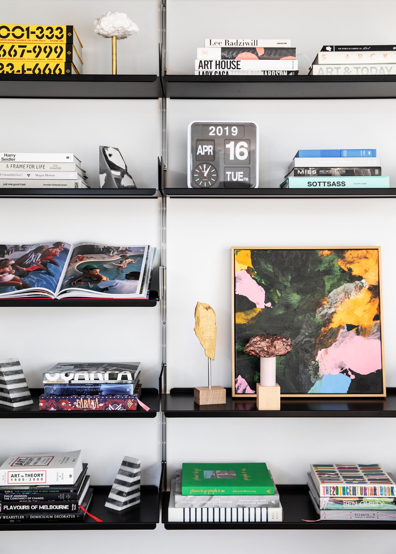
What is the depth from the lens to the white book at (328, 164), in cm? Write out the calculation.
Edge pixels: (289, 165), (380, 159)
Actual size across the line of sight ≈ 31.4 cm
Size in the image = √((380 − 289)² + (165 − 159)²) = 91 px
Focal length ≈ 430 px
Distance = focal length × actual size ÷ size in the image = 430 × 31.4 ÷ 91 = 148.4 cm
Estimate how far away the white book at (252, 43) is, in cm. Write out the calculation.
Edge pixels: (204, 43), (291, 42)
Actual size across the line of sight ≈ 29.7 cm
Size in the image = √((291 − 204)² + (43 − 42)²) = 87 px
Distance = focal length × actual size ÷ size in the image = 430 × 29.7 ÷ 87 = 146.8 cm
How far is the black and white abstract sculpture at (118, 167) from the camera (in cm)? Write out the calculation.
Edge pixels: (116, 148), (116, 188)
Actual size across the line of sight ≈ 14.1 cm
Size in the image = 188 − 148 = 40 px
Distance = focal length × actual size ÷ size in the image = 430 × 14.1 ÷ 40 = 151.6 cm
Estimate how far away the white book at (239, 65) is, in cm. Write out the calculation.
Edge pixels: (194, 64), (297, 64)
Actual size across the line of sight ≈ 35.2 cm
Size in the image = 297 − 194 = 103 px
Distance = focal length × actual size ÷ size in the image = 430 × 35.2 ÷ 103 = 147.0 cm
